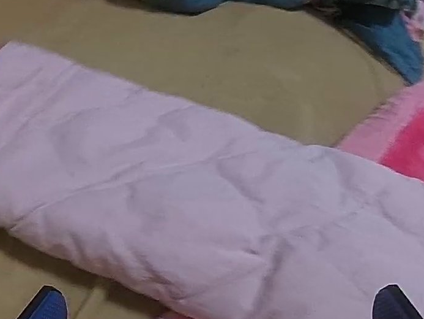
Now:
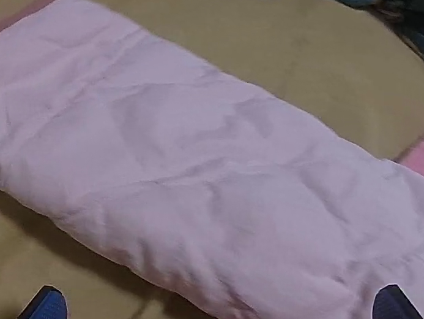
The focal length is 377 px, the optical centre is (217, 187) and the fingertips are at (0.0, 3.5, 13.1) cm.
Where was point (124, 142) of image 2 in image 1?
[58, 160]
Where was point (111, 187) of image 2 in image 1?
[48, 197]
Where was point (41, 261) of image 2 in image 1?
[6, 267]
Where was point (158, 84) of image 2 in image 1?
[88, 109]
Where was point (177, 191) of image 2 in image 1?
[100, 193]
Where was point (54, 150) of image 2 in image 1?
[3, 173]
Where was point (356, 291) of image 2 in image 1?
[269, 259]
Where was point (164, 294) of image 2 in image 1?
[104, 281]
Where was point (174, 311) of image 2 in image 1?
[115, 295]
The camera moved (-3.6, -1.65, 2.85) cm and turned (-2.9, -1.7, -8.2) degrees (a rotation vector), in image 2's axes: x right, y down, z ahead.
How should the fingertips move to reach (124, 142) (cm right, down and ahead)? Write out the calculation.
In image 1: (58, 160)
Lens distortion: too large to triangulate
Depth by eye ≈ 17.0 cm
Right of the camera = (x - centre x) × depth / focal length = (124 - 217) × 17.0 / 377 = -4.2 cm
Down from the camera = (y - centre y) × depth / focal length = (142 - 187) × 17.0 / 377 = -2.0 cm
Offset = (right, down, depth) - fingertips = (-4.2, -2.0, 17.0) - (0.0, 3.5, 13.1) = (-4.2, -5.5, 3.9) cm
Between the fingers? no
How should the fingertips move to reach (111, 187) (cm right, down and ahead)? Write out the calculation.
In image 1: (48, 197)
Lens distortion: too large to triangulate
Depth by eye ≈ 15.2 cm
Right of the camera = (x - centre x) × depth / focal length = (111 - 217) × 15.2 / 377 = -4.3 cm
Down from the camera = (y - centre y) × depth / focal length = (187 - 187) × 15.2 / 377 = 0.0 cm
Offset = (right, down, depth) - fingertips = (-4.3, 0.0, 15.2) - (0.0, 3.5, 13.1) = (-4.3, -3.5, 2.1) cm
Between the fingers? no
